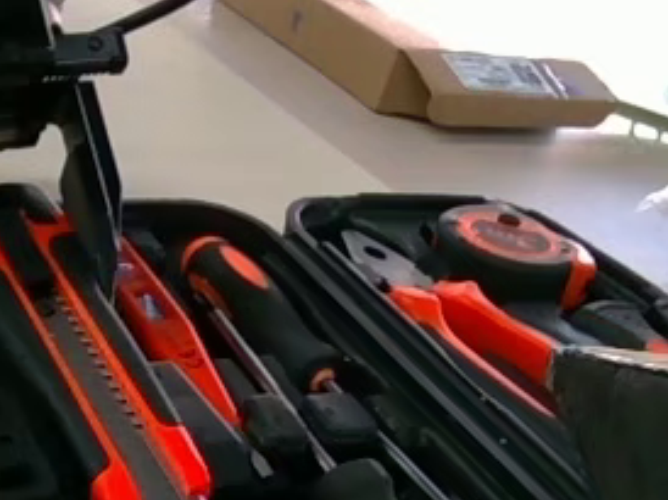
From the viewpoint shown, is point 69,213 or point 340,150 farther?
point 340,150

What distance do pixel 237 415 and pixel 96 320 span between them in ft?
0.161

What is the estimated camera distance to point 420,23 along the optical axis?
728mm

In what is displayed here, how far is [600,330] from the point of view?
38.7 cm

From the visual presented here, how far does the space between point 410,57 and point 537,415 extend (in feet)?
1.250

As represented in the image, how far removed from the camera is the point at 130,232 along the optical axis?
335mm

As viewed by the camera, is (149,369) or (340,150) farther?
(340,150)

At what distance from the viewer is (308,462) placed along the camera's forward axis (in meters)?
0.267

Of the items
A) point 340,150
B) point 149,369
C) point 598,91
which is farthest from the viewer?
point 598,91

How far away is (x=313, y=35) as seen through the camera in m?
0.710

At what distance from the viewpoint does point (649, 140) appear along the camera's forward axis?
77.9 centimetres

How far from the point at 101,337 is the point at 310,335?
8.5 centimetres

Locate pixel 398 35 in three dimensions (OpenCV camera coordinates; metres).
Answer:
(0.041, -0.142, 0.671)

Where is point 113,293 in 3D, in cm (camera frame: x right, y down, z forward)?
(-6.8, 1.3, 29.2)

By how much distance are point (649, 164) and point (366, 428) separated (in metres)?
0.498

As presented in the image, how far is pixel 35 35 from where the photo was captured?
0.274 metres

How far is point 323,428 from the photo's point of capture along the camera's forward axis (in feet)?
0.910

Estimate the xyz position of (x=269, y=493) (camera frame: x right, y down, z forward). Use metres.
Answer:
(-0.017, 0.065, 0.255)

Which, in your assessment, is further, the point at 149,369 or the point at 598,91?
the point at 598,91

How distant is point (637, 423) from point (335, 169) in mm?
462

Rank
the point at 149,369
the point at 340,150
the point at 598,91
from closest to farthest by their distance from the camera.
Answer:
the point at 149,369 → the point at 340,150 → the point at 598,91

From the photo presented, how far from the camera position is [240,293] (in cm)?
32.5

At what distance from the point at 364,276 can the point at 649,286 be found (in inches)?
5.65
